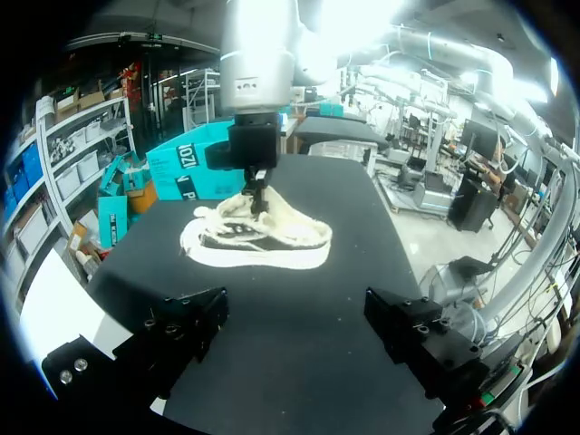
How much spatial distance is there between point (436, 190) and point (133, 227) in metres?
2.250

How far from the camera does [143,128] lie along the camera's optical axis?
1.632 m

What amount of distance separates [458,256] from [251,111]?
1.951m

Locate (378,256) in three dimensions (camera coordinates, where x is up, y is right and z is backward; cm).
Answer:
(-6.3, 15.7, -33.6)

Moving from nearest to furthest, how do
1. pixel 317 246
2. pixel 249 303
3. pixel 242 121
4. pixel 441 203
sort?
pixel 242 121 → pixel 249 303 → pixel 317 246 → pixel 441 203

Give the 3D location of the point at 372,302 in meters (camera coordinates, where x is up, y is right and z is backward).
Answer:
(-0.045, 0.043, -0.096)

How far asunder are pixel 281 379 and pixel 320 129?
4.962ft

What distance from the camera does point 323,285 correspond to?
0.288 m

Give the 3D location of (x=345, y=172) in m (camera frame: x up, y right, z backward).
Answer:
(0.181, 0.179, -0.650)

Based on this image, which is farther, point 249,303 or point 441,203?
point 441,203

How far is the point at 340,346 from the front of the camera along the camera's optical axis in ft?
0.684

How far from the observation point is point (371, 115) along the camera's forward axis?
4.203 meters

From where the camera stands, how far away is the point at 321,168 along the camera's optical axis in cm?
67.2

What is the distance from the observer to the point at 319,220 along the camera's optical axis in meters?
0.420

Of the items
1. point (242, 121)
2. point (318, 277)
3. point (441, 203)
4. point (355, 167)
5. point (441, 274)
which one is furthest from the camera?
point (441, 203)

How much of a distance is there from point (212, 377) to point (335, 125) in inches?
74.17

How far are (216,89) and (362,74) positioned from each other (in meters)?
3.262

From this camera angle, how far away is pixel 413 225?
162.2cm

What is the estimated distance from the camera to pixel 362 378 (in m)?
0.170

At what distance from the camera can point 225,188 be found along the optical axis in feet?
1.505

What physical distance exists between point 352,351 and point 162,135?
4.132 metres

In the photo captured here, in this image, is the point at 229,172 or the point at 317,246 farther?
the point at 229,172
